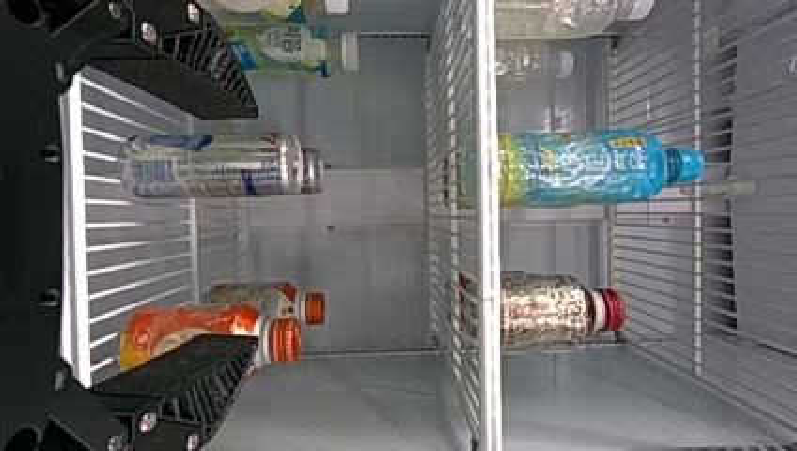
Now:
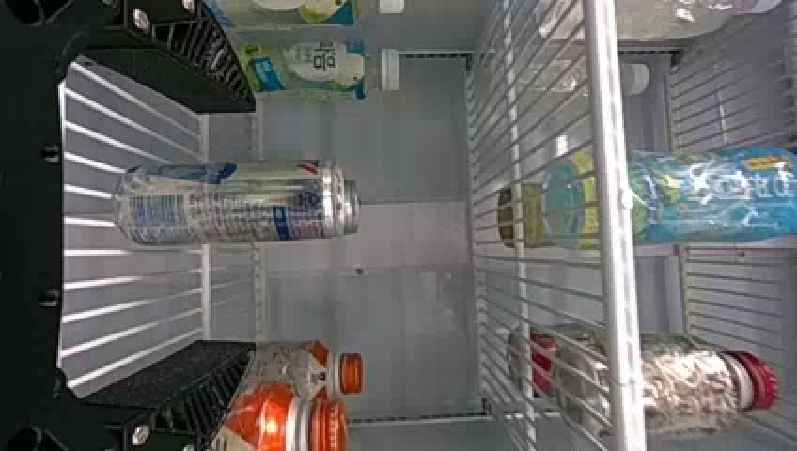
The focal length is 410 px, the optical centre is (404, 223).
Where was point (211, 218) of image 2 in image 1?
[194, 178]
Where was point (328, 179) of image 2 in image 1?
[284, 149]
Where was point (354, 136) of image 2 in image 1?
[326, 107]
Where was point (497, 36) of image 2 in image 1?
[442, 24]
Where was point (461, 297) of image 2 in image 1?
[418, 252]
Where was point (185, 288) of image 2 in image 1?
[175, 235]
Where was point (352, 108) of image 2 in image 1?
[324, 82]
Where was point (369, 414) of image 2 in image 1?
[337, 348]
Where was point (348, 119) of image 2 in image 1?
[321, 92]
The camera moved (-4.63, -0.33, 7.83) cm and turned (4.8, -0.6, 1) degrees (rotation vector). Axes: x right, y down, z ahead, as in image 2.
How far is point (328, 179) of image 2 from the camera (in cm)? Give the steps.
In image 1: (284, 149)
Lens distortion: small
Without the rotation = (284, 149) rotated by (-4.8, 0.6, -1) degrees = (289, 186)
Shift in x = 289 − 328 = -39 px
Pixels from centre = 289 − 404 = -115 px
Depth = (focal length × move right − pixels from centre × move ahead) / shift = (410 × (-4.63) − (-115) × 7.83) / (-39) = (-1898.3 − (-900.45)) / (-39) = -997.85 / (-39) = 25.6 cm
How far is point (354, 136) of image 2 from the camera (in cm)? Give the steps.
In image 1: (326, 107)
Lens distortion: small
Without the rotation = (326, 107) rotated by (-4.8, 0.6, -1) degrees = (330, 145)
Shift in x = 330 − 354 = -24 px
Pixels from centre = 330 − 404 = -74 px
Depth = (focal length × move right − pixels from centre × move ahead) / shift = (410 × (-4.63) − (-74) × 7.83) / (-24) = (-1898.3 − (-579.42)) / (-24) = -1318.88 / (-24) = 55.0 cm
